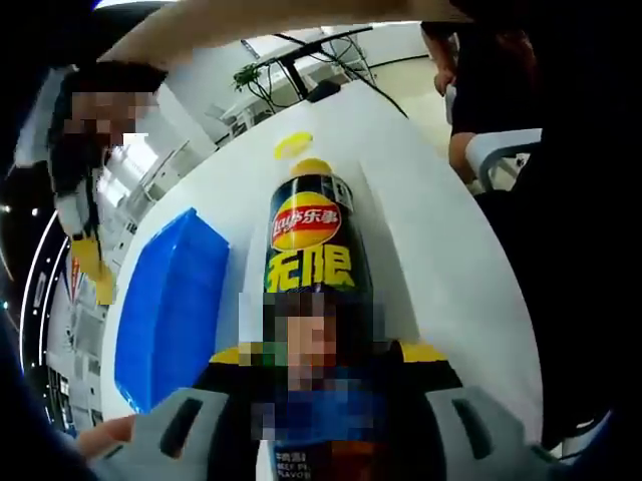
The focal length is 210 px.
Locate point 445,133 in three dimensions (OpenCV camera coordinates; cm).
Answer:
(90.7, -85.2, 129.6)

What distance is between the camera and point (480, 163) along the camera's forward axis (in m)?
0.303

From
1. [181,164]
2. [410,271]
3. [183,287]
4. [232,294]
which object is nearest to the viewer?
[410,271]

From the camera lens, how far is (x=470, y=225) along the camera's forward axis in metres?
0.142

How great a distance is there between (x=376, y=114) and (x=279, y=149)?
18.0 cm

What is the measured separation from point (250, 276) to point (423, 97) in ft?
8.152

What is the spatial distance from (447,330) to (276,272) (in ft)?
0.366

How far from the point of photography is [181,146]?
256.7 centimetres

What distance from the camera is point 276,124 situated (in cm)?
47.3

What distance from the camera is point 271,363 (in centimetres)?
7.6

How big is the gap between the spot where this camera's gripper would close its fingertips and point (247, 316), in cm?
9.9

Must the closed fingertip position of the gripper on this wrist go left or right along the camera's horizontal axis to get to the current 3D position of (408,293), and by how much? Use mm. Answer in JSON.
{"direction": "right", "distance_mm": 59}

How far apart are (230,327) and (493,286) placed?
23.3cm

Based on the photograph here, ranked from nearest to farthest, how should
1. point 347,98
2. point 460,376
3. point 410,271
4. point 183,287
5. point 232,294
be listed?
point 460,376
point 410,271
point 183,287
point 232,294
point 347,98

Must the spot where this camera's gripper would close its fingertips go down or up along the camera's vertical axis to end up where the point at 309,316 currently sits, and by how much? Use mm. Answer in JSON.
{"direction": "up", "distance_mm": 20}

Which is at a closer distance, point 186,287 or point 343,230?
point 343,230

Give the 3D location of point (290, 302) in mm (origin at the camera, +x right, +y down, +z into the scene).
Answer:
(-17, 26, 91)

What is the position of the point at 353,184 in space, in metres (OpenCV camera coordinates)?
(0.027, -0.063, 0.221)

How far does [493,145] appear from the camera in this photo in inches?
10.61

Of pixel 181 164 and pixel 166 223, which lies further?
pixel 181 164

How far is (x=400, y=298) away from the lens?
5.47 inches

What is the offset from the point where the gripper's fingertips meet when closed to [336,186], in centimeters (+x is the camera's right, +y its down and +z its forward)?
(0.8, -8.9, 1.4)

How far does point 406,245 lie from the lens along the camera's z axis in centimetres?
15.9

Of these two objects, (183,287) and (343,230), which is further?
(183,287)

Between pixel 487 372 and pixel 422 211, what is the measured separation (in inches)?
5.39

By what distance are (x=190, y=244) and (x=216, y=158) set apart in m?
0.511

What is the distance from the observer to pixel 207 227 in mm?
224
